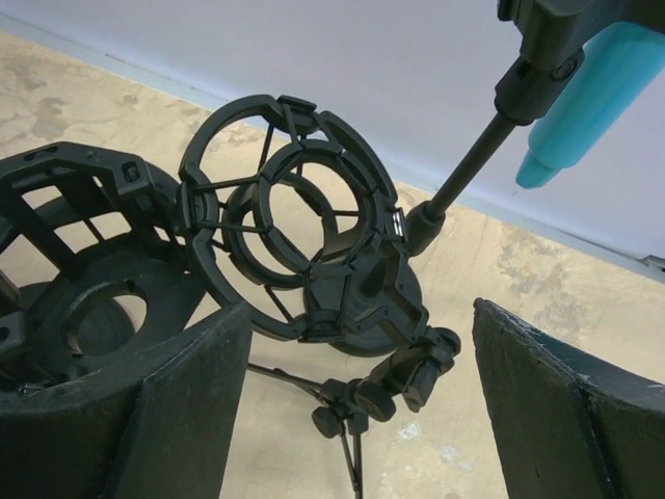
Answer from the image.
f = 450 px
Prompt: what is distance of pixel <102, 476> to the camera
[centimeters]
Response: Roughly 6.6 centimetres

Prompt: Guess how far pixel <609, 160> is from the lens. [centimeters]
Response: Roughly 43.6 centimetres

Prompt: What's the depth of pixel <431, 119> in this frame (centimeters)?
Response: Roughly 45.0 centimetres

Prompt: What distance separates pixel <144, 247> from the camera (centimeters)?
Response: Roughly 19.3 centimetres

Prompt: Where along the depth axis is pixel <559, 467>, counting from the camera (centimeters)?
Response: Roughly 8.0 centimetres

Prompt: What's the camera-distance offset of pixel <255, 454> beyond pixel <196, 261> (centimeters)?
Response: Roughly 16.9 centimetres

